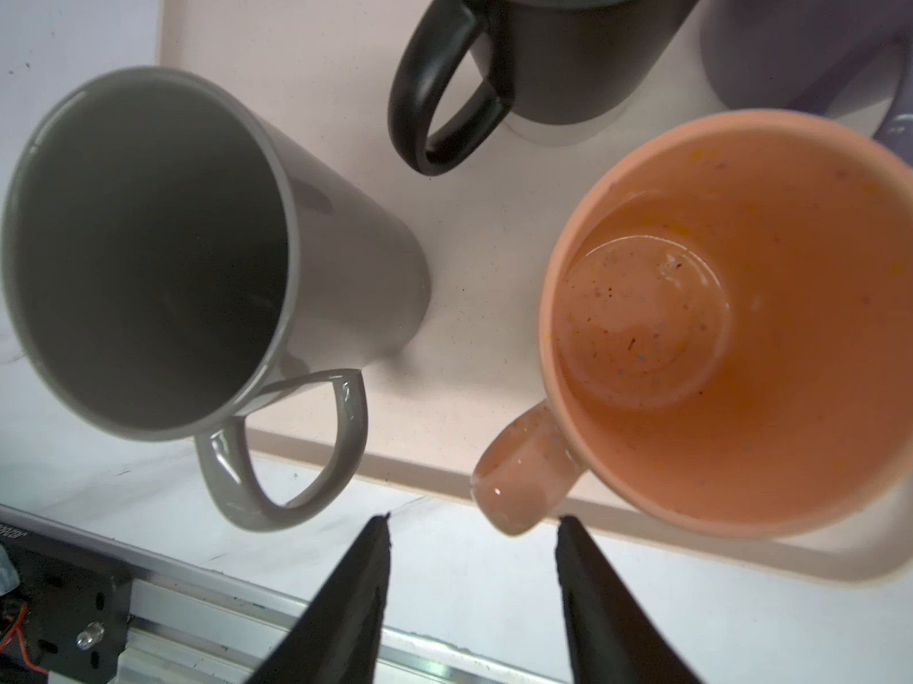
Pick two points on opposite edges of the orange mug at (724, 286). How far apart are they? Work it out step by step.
Actual size ≈ 8.9 cm
Edges: (721, 534), (727, 113)
Size in the image = √((727 - 721)² + (534 - 113)²) = 421 px
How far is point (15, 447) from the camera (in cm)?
24.6
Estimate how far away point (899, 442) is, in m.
0.083
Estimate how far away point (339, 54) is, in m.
0.195
